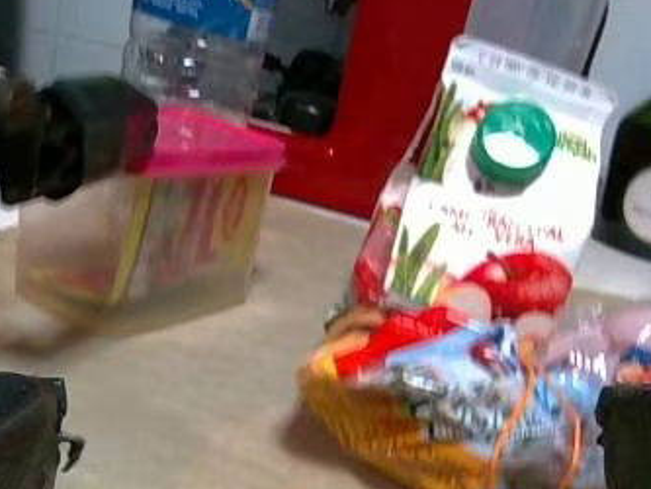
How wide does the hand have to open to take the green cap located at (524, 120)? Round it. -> 3 centimetres
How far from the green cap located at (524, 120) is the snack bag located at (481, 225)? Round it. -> 4 centimetres
